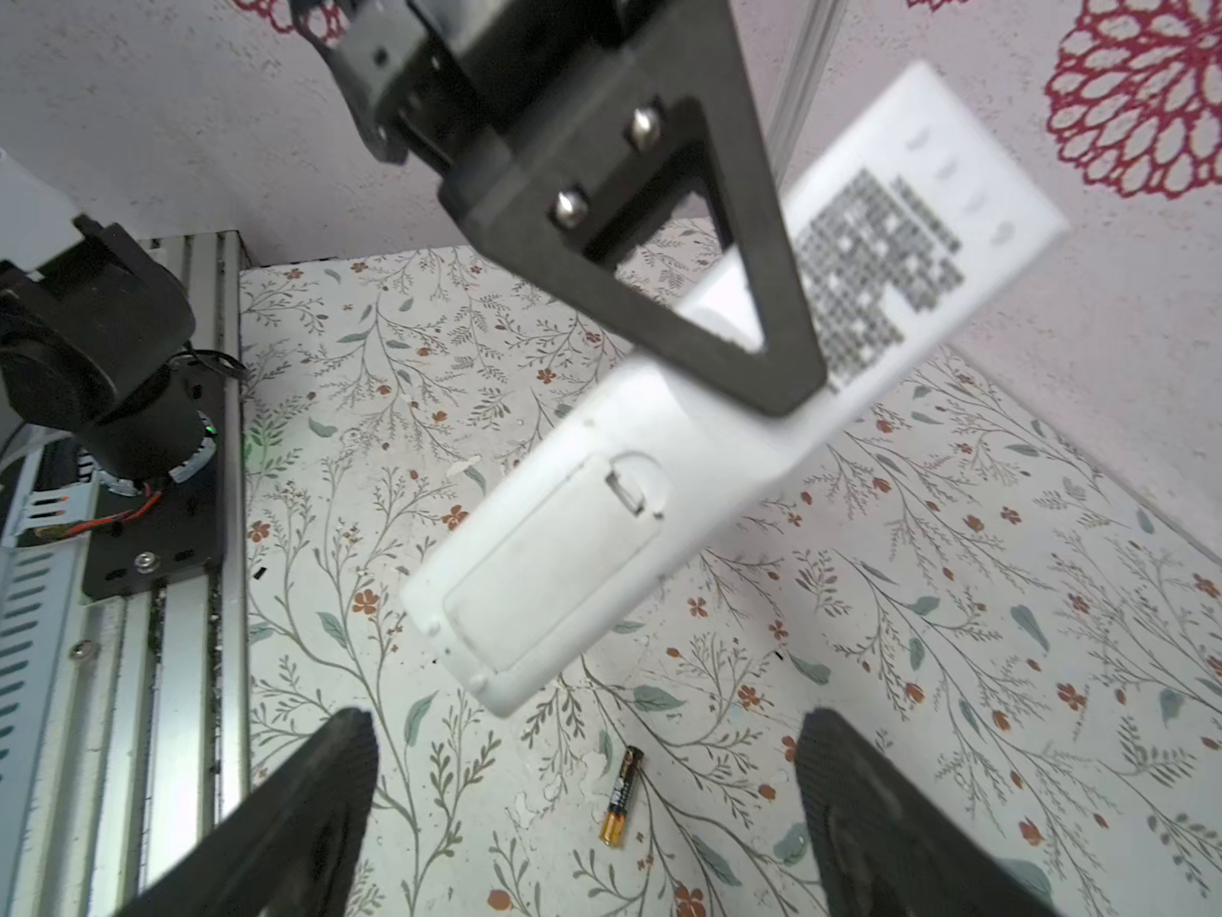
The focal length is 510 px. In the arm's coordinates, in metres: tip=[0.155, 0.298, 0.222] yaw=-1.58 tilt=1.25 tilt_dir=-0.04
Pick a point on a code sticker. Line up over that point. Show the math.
Code sticker: pixel (877, 277)
Going straight down, the gripper lands at: (546, 890)
Gap right in the picture ≈ 0.061 m
Gap up in the picture ≈ 0.072 m
Picture right, in the arm's axes = (cos(yaw), sin(yaw)) = (cos(-1.58), sin(-1.58)) = (-0.009, -1.000)
Picture up, in the arm's axes = (-sin(yaw), cos(yaw)) = (1.000, -0.009)
Move = gap right × picture right + gap up × picture up = 0.061 × (-0.009, -1.000) + 0.072 × (1.000, -0.009) = (0.071, -0.062) m
Goal = tip + move = (0.155, 0.298) + (0.071, -0.062) = (0.226, 0.236) m
Distance to move = √(0.071² + (-0.062)²) = 0.094 m
Lined up to begin with (within 0.02 m)? 0.094 ≥ 0.02, so no
